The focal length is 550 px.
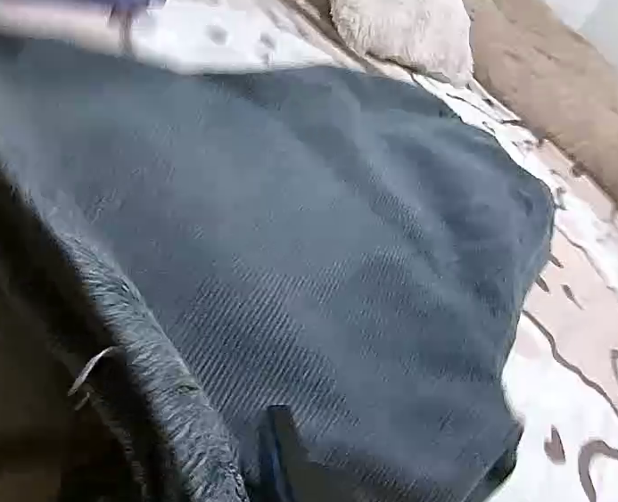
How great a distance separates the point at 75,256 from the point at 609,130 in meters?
1.062

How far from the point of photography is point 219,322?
0.196 meters

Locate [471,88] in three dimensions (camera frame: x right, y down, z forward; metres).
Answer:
(0.314, -0.304, 0.982)

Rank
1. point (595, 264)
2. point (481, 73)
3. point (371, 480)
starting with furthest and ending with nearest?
point (481, 73)
point (595, 264)
point (371, 480)

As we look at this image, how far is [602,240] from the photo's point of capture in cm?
81.6

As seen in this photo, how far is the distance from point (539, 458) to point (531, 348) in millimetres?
115

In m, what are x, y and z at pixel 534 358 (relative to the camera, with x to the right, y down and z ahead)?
(0.176, 0.079, 0.394)

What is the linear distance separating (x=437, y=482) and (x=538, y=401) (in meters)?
0.204

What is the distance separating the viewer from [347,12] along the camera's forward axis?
671 millimetres

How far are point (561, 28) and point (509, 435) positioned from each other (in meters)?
1.155

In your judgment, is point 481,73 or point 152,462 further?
point 481,73

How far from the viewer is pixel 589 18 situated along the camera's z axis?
1.095 m

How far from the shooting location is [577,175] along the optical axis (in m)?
0.932

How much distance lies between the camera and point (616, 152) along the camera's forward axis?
905mm

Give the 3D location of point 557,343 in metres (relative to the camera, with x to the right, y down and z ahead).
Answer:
(0.219, 0.076, 0.441)

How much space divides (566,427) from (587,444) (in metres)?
0.026

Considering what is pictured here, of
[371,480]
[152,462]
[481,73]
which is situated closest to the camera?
[152,462]

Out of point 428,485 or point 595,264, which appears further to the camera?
point 595,264

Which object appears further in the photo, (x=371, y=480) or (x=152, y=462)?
(x=371, y=480)

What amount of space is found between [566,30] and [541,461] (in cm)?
110.1

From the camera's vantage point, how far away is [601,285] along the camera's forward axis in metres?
0.638

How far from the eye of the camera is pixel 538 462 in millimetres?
304

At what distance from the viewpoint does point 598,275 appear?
2.154 ft
